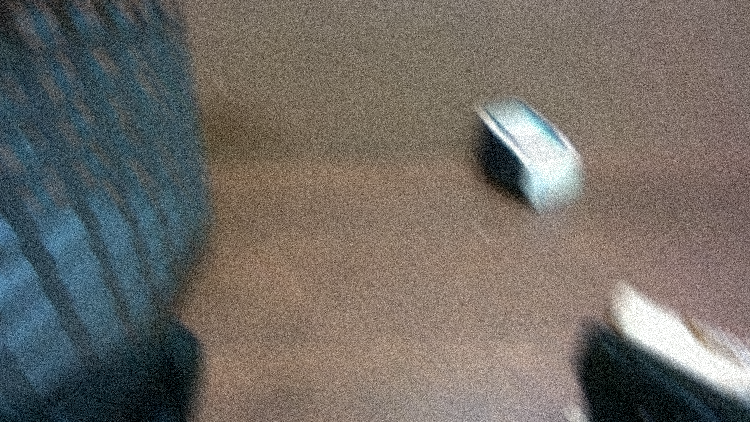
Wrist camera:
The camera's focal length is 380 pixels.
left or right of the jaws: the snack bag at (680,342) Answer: Right.
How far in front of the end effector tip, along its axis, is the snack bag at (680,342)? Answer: Around 12.1 cm.
